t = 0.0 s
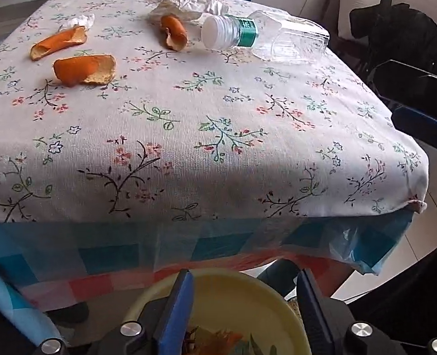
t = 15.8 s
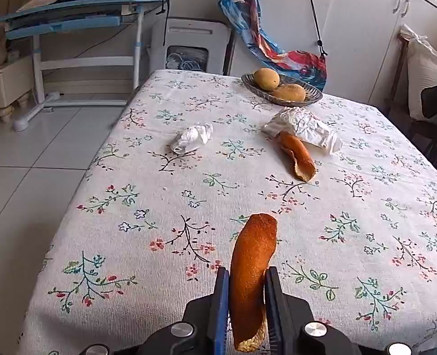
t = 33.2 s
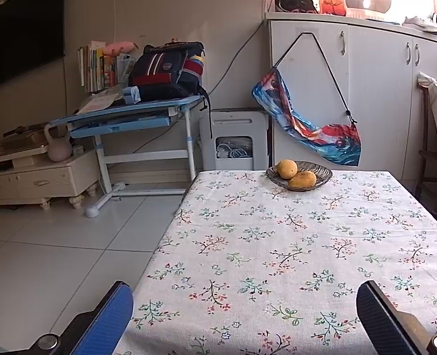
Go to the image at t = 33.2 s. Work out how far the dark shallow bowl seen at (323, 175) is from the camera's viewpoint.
around 623mm
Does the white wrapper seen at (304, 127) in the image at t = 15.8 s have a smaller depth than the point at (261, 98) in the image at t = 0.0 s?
no
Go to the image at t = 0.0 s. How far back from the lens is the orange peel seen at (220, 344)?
around 374mm
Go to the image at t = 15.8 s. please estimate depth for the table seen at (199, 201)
around 236mm
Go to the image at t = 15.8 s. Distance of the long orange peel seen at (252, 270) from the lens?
around 114mm
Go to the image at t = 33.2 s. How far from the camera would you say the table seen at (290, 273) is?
around 346mm
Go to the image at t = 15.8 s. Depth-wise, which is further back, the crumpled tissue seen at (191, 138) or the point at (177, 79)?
the point at (177, 79)
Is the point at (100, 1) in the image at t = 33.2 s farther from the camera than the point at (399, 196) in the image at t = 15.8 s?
yes
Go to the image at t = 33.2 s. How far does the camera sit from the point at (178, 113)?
around 1427mm
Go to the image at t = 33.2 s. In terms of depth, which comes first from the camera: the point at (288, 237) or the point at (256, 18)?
the point at (288, 237)
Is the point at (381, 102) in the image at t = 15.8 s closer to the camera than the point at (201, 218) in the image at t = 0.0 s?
no
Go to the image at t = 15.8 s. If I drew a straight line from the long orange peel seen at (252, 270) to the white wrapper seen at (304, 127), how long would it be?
around 255mm
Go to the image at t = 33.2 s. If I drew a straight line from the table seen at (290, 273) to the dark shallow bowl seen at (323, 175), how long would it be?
around 342mm
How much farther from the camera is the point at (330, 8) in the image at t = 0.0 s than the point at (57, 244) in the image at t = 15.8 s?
1087mm
